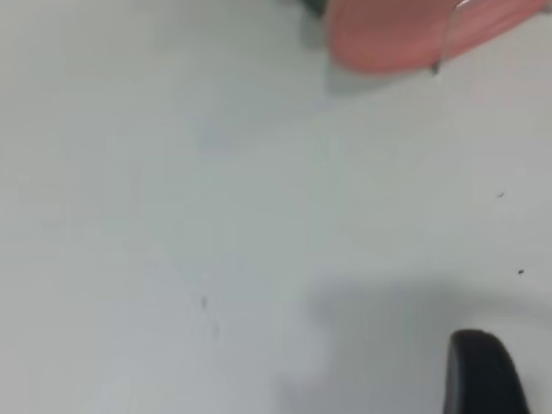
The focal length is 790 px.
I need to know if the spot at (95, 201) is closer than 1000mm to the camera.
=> Yes.
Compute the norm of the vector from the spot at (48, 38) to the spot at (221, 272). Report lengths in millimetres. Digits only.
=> 211
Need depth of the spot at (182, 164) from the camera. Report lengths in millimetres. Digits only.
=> 555
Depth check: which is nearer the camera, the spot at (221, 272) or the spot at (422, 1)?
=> spot at (422, 1)
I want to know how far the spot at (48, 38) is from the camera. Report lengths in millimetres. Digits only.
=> 581
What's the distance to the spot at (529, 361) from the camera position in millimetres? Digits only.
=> 498
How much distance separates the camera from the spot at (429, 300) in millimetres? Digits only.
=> 514
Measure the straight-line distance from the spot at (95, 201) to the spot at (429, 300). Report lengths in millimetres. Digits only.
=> 242
